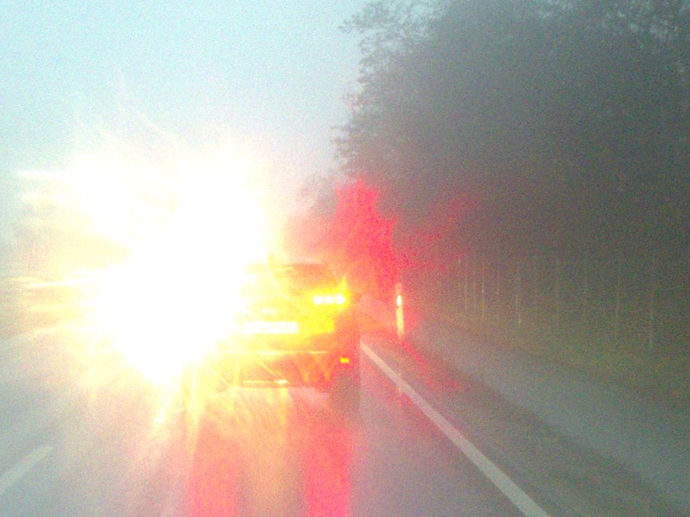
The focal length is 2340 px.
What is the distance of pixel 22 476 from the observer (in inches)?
623

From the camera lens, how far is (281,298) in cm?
2172

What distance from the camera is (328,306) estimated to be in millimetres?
21753

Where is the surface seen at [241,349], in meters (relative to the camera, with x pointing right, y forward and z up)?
(-0.97, 21.71, -0.84)

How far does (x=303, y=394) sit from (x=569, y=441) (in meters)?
2.52

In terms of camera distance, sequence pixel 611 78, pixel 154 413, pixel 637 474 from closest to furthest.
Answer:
pixel 637 474 → pixel 154 413 → pixel 611 78

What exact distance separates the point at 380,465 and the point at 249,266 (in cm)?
221

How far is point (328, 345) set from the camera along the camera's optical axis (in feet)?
71.2

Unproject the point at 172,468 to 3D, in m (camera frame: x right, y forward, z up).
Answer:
(-1.61, 21.68, -1.95)

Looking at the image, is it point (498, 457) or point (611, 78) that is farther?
point (611, 78)

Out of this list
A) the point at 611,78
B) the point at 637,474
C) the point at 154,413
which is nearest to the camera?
the point at 637,474

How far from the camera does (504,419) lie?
76.6 ft

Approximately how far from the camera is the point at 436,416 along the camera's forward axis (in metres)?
21.8

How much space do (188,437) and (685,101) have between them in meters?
19.4

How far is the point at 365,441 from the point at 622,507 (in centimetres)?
672

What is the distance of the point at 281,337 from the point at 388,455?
1480 mm

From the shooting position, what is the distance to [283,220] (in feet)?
71.5

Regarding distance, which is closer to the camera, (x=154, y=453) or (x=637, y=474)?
(x=637, y=474)

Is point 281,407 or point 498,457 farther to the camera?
point 281,407

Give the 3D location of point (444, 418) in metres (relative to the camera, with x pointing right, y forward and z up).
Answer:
(0.93, 21.91, -1.49)

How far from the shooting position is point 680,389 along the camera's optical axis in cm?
2953

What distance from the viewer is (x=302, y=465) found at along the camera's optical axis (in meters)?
22.0

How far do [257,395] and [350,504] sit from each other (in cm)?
136
